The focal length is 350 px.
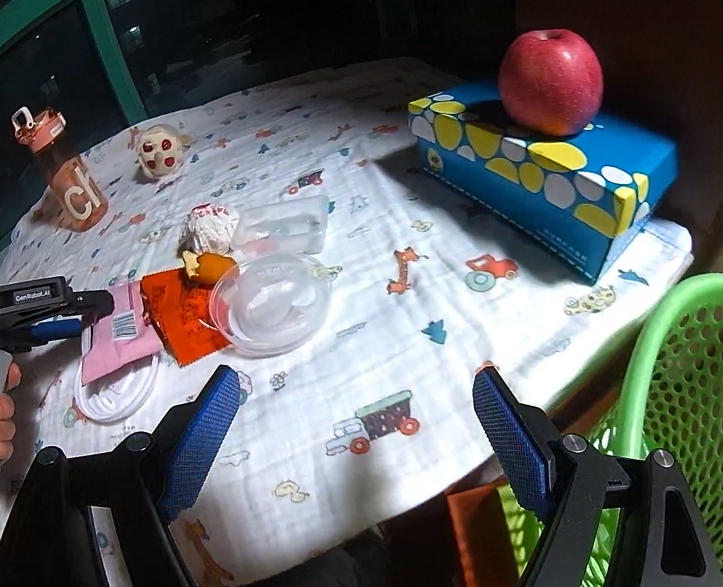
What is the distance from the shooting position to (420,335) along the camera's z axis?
22.6cm

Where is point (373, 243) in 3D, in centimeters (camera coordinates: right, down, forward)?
(1.0, -4.2, 29.6)

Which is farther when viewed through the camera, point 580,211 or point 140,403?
point 140,403

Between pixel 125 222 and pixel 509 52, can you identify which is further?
pixel 125 222

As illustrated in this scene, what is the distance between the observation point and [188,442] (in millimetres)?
76

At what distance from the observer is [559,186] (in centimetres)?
19.7

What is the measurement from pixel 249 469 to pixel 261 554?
5.5 centimetres

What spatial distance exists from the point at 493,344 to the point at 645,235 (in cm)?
19.5

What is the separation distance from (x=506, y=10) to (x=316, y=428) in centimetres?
64.2

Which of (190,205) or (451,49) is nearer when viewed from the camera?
(190,205)

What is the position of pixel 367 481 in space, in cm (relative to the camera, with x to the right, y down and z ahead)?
(0.4, 10.1, 17.0)

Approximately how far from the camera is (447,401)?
0.192 m

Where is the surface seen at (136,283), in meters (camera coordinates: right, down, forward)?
(-0.214, -0.007, 0.283)

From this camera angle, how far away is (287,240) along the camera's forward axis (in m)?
0.316

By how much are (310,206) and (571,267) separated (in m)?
0.250

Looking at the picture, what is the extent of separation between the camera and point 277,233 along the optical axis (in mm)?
325

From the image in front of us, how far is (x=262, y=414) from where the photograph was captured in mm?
208

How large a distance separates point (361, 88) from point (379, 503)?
0.645 m

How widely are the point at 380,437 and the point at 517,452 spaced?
11.8 centimetres

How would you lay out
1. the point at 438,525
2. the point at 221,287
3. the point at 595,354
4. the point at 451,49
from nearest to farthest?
the point at 595,354 → the point at 221,287 → the point at 438,525 → the point at 451,49

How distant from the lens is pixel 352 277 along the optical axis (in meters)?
0.274

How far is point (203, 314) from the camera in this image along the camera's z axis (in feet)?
0.821

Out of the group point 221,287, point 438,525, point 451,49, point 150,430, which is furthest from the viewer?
point 451,49
